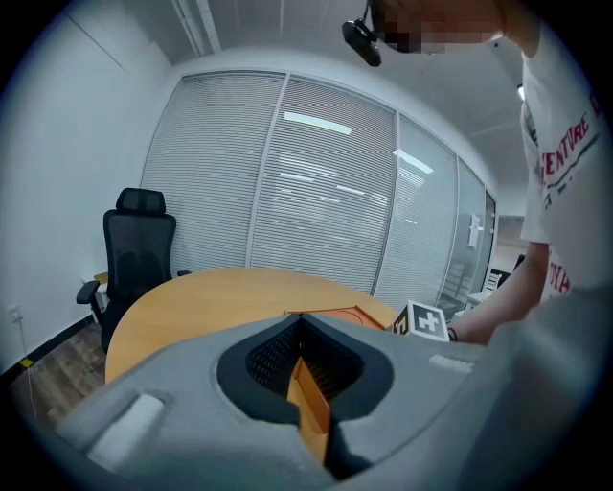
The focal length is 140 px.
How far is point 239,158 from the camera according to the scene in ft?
2.947

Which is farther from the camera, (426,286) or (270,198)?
(426,286)

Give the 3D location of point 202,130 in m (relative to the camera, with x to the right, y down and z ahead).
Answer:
(-0.807, -0.881, 0.807)

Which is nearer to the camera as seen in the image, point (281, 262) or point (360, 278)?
point (281, 262)

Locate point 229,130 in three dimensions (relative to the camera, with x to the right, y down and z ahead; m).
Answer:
(-0.578, -0.851, 0.847)

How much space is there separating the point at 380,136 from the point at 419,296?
1.685 metres

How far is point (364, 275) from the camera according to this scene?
1.174 metres

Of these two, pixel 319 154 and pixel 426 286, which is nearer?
pixel 319 154

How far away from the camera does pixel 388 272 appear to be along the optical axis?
3.944 feet

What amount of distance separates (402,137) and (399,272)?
1.314 meters

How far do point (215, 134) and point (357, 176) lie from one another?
3.773ft

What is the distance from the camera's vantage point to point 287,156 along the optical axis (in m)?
0.949

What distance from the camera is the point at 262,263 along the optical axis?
1.030 metres

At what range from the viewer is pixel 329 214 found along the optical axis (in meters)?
1.054

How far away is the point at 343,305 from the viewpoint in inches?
23.58

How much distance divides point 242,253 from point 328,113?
1.302m

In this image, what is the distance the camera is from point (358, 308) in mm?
423
